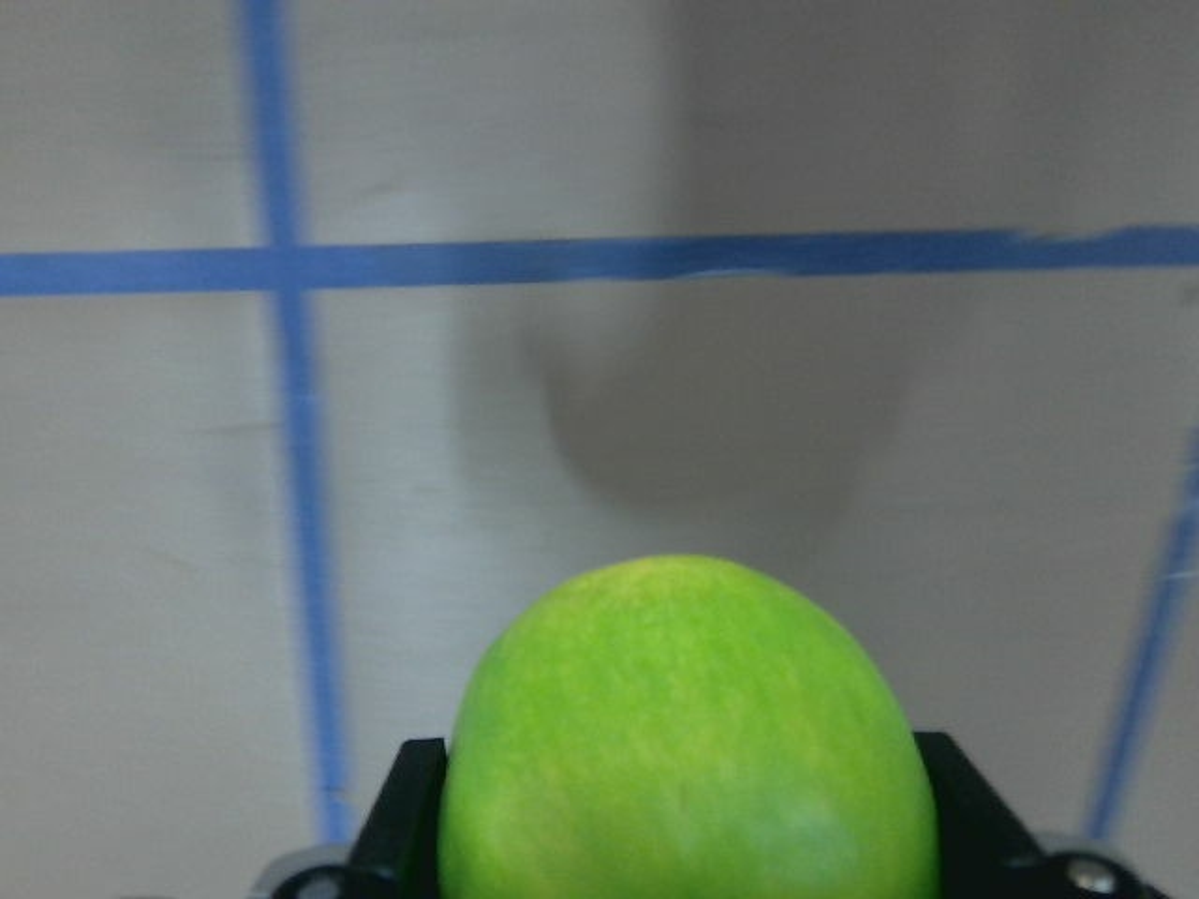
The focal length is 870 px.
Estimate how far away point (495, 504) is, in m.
0.23
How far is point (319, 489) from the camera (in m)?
0.23
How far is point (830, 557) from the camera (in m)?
0.24
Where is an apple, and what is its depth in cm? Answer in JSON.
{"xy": [677, 731], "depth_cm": 12.4}
